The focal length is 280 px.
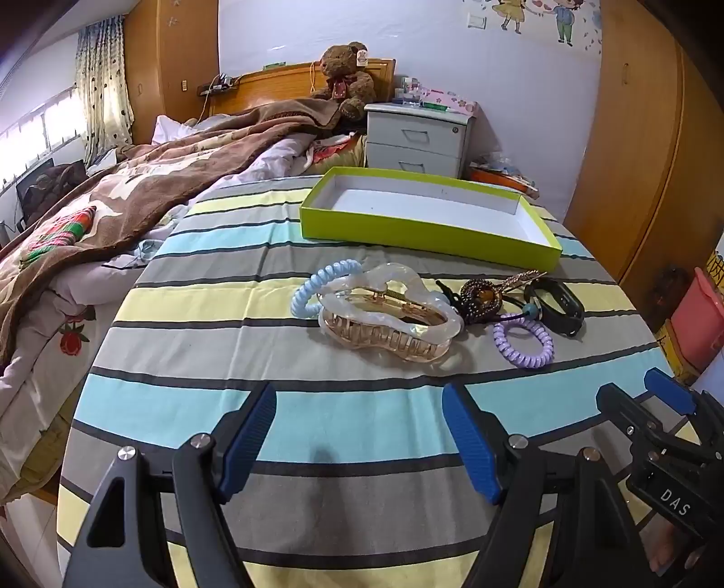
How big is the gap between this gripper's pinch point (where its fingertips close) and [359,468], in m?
0.047

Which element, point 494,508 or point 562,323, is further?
point 562,323

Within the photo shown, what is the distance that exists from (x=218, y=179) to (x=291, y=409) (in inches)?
25.61

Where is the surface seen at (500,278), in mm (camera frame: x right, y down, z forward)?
(136, -31, 241)

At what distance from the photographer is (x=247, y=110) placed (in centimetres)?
141.6

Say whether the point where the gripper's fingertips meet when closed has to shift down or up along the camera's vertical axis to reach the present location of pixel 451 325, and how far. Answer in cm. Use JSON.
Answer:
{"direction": "up", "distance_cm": 2.6}

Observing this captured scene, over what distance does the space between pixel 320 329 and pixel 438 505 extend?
13.8 centimetres

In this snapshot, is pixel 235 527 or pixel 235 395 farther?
pixel 235 395

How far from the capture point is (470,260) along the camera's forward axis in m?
0.260

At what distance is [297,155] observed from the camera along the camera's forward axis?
816mm

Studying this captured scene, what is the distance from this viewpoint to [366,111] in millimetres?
916

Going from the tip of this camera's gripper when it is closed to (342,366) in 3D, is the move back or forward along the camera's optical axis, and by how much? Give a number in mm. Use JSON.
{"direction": "forward", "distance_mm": 43}

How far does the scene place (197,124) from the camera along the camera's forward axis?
1437 millimetres

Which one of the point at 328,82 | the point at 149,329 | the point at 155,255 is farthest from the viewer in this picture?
the point at 328,82

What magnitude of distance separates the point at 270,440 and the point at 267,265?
0.161 m

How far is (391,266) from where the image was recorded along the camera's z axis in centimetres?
17.8

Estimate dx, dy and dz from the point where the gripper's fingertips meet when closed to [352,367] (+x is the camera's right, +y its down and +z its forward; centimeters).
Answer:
(-0.3, 0.1, 4.3)

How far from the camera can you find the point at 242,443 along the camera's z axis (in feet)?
0.251

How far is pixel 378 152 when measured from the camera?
1.003 m

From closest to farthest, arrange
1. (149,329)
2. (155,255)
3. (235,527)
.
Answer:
(235,527)
(149,329)
(155,255)

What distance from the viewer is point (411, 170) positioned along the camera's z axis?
3.301 ft

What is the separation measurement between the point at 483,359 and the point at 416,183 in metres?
0.276

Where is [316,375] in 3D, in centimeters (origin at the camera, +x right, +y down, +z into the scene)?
(-2.6, 4.0, 16.9)

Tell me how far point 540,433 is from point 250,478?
0.569 ft

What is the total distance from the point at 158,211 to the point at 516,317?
25.27 inches

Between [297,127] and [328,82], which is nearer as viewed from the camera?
[297,127]

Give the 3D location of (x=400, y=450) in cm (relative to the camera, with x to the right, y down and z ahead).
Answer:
(2.3, 7.5, 13.6)
